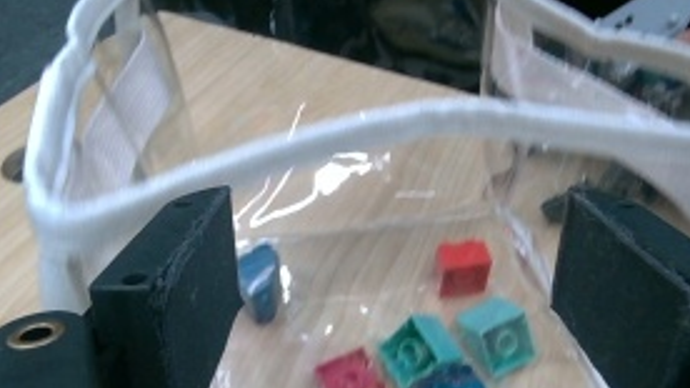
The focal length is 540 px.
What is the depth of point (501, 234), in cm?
39.5
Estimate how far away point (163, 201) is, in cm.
10.1
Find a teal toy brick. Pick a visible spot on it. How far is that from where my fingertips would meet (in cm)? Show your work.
Where the fingertips would meet: at (388, 224), depth ≈ 10.8 cm
Teal toy brick: at (491, 324), depth ≈ 30.8 cm
Forward = object depth - fingertip depth = 30.8 - 10.8 = 20.0 cm
Right of the fingertips ≈ 6.7 cm
Down from the fingertips ≈ 4.8 cm
Total distance = √(forward² + right² + down²) = √(20.0² + 6.7² + 4.8²) = 21.6 cm
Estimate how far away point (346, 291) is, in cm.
35.8
